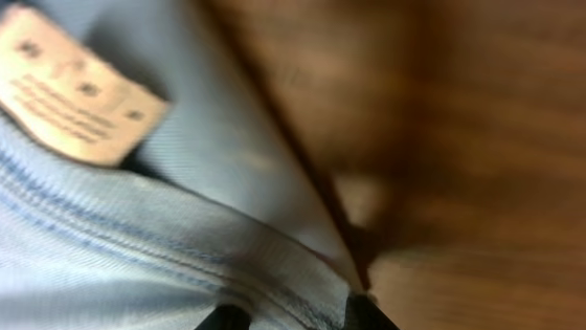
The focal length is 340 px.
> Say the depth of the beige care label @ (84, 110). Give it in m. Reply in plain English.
0.086 m, roughly.
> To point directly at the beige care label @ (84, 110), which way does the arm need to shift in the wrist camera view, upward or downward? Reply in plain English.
Looks like up.
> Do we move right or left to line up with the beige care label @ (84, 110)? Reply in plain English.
Going by the photo, left.
